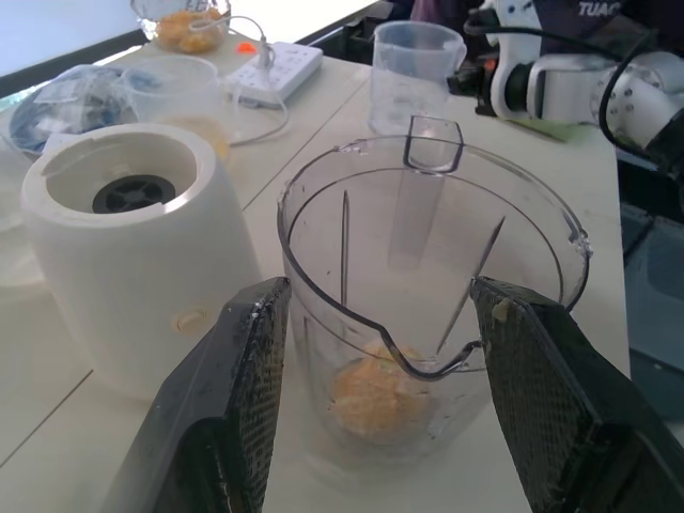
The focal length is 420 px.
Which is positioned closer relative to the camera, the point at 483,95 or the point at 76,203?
the point at 76,203

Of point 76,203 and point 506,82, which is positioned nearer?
point 76,203

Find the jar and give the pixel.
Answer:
[428,322]

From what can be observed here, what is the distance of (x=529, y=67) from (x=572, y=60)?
0.034 meters

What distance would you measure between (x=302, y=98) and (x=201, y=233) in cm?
44.7

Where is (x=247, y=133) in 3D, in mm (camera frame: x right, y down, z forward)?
(-118, -160, 545)

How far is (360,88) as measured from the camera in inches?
26.16

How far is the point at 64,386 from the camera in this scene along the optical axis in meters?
0.303

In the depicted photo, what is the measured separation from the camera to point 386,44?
19.25 inches

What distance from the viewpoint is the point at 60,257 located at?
0.722ft

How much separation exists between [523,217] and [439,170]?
5.2cm

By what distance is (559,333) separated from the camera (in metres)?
0.069

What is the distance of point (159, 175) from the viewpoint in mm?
268

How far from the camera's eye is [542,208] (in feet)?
0.636

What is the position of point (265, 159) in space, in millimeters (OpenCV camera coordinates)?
(-88, -116, 508)

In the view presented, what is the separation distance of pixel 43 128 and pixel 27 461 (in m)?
0.402

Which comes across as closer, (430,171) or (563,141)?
(430,171)

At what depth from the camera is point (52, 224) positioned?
0.212m
